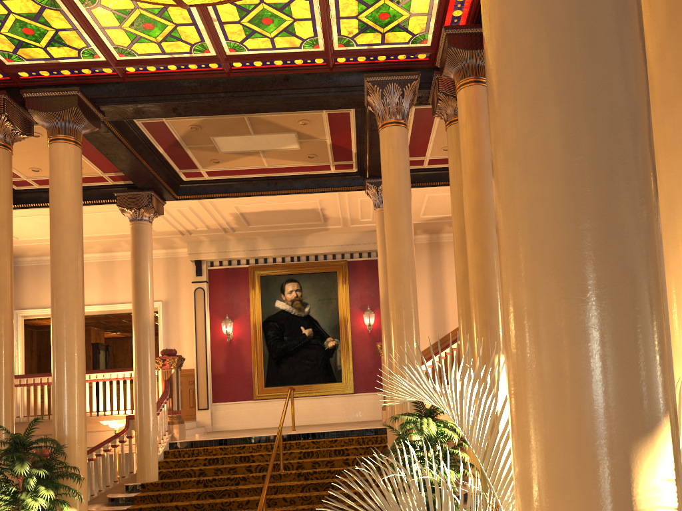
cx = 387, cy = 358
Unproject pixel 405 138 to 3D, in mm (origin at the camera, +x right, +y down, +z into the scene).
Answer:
(196, -2668, 6998)

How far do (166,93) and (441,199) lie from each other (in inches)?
267

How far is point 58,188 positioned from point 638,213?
729cm

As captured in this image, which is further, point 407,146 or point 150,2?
point 407,146

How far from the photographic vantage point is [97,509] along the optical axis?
9128 mm

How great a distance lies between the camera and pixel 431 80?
7233 millimetres

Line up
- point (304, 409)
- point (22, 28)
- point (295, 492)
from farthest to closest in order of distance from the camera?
point (304, 409), point (295, 492), point (22, 28)

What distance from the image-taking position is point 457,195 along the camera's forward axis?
6950 mm

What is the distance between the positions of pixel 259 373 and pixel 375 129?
8013 mm

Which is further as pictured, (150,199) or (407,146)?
(150,199)

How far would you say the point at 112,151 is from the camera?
8361 mm

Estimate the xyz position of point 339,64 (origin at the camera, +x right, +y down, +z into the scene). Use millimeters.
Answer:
(-628, -3594, 7080)

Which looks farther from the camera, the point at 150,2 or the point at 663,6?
the point at 150,2

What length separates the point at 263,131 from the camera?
871cm

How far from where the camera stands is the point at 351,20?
6271 millimetres

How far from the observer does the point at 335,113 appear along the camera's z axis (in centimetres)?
831

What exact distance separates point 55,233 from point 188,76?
2.44 meters

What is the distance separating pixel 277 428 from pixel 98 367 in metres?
6.96

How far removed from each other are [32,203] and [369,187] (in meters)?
6.05

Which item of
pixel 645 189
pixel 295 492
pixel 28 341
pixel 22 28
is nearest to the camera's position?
pixel 645 189

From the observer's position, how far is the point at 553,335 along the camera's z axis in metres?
1.16

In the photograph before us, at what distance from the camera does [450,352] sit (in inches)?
66.6

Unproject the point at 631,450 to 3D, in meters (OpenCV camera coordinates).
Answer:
(0.47, 0.18, 1.11)
